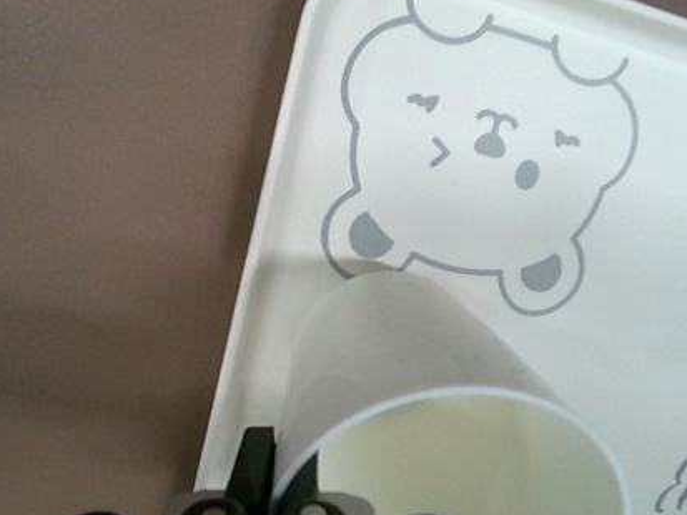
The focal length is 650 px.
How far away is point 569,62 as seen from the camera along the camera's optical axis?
204 millimetres

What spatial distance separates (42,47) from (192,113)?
0.143 feet

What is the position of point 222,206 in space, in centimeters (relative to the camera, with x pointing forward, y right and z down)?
(19.3, -3.7, -1.5)

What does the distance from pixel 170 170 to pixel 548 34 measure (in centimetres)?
12.3

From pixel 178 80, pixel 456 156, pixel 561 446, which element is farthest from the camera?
pixel 456 156

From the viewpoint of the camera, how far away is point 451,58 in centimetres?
19.5

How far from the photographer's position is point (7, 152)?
6.90 inches

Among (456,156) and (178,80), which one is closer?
(178,80)

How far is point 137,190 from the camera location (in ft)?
0.61

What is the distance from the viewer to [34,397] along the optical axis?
19.2cm

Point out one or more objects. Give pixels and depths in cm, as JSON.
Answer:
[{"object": "cup", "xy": [448, 422], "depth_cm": 19.6}]

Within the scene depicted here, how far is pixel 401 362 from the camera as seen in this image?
0.425ft

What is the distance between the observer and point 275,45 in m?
0.19

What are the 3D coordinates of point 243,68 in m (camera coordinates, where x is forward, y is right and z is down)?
(0.186, -0.029, -0.055)

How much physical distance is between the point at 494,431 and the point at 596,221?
0.08m

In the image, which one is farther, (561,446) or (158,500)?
(158,500)

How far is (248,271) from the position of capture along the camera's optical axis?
18.8 centimetres
